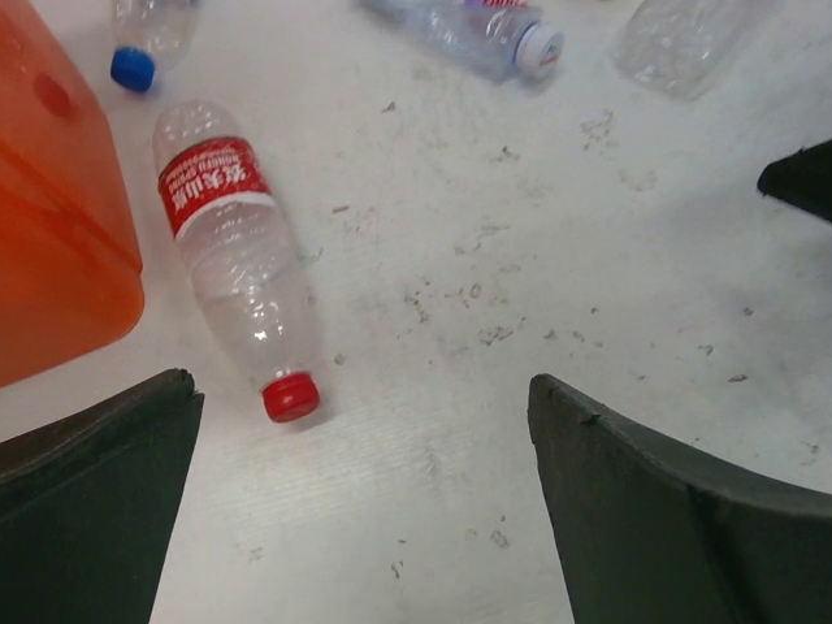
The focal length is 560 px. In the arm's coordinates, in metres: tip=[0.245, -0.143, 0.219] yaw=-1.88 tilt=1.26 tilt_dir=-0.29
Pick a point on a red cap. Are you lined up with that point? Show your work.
Red cap: pixel (291, 397)
Where the gripper would land, going straight down: (393, 471)
Error right in the picture ≈ -0.056 m
Error up in the picture ≈ 0.036 m
Picture right, in the arm's axes = (cos(yaw), sin(yaw)) = (cos(-1.88), sin(-1.88)) = (-0.304, -0.953)
Picture up, in the arm's axes = (-sin(yaw), cos(yaw)) = (0.953, -0.304)
Move = error right × picture right + error up × picture up = -0.056 × (-0.304, -0.953) + 0.036 × (0.953, -0.304) = (0.051, 0.042) m
Goal = tip + move = (0.245, -0.143) + (0.051, 0.042) = (0.296, -0.101) m
Distance to move = √(0.051² + 0.042²) = 0.066 m
Lined up (within 0.02 m)? 0.066 ≥ 0.02, so no
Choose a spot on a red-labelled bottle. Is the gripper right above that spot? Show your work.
Red-labelled bottle: pixel (230, 228)
Where the gripper would land, going straight down: (393, 471)
Error right in the picture ≈ -0.098 m
Error up in the picture ≈ 0.139 m
Picture right, in the arm's axes = (cos(yaw), sin(yaw)) = (cos(-1.88), sin(-1.88)) = (-0.304, -0.953)
Picture up, in the arm's axes = (-sin(yaw), cos(yaw)) = (0.953, -0.304)
Move = error right × picture right + error up × picture up = -0.098 × (-0.304, -0.953) + 0.139 × (0.953, -0.304) = (0.162, 0.051) m
Goal = tip + move = (0.245, -0.143) + (0.162, 0.051) = (0.407, -0.092) m
Distance to move = √(0.162² + 0.051²) = 0.170 m
Lined up (within 0.02 m)? 0.170 ≥ 0.02, so no
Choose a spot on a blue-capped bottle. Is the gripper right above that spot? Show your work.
Blue-capped bottle: pixel (157, 38)
Where the gripper would land, going straight down: (393, 471)
Error right in the picture ≈ -0.189 m
Error up in the picture ≈ 0.334 m
Picture right, in the arm's axes = (cos(yaw), sin(yaw)) = (cos(-1.88), sin(-1.88)) = (-0.304, -0.953)
Picture up, in the arm's axes = (-sin(yaw), cos(yaw)) = (0.953, -0.304)
Move = error right × picture right + error up × picture up = -0.189 × (-0.304, -0.953) + 0.334 × (0.953, -0.304) = (0.376, 0.079) m
Goal = tip + move = (0.245, -0.143) + (0.376, 0.079) = (0.621, -0.064) m
Distance to move = √(0.376² + 0.079²) = 0.384 m
Lined up (within 0.02 m)? 0.384 ≥ 0.02, so no
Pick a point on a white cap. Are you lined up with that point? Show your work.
White cap: pixel (545, 39)
Where the gripper would land, going straight down: (393, 471)
Error right in the picture ≈ 0.106 m
Error up in the picture ≈ 0.279 m
Picture right, in the arm's axes = (cos(yaw), sin(yaw)) = (cos(-1.88), sin(-1.88)) = (-0.304, -0.953)
Picture up, in the arm's axes = (-sin(yaw), cos(yaw)) = (0.953, -0.304)
Move = error right × picture right + error up × picture up = 0.106 × (-0.304, -0.953) + 0.279 × (0.953, -0.304) = (0.234, -0.186) m
Goal = tip + move = (0.245, -0.143) + (0.234, -0.186) = (0.479, -0.329) m
Distance to move = √(0.234² + (-0.186)²) = 0.299 m
Lined up (within 0.02 m)? 0.299 ≥ 0.02, so no
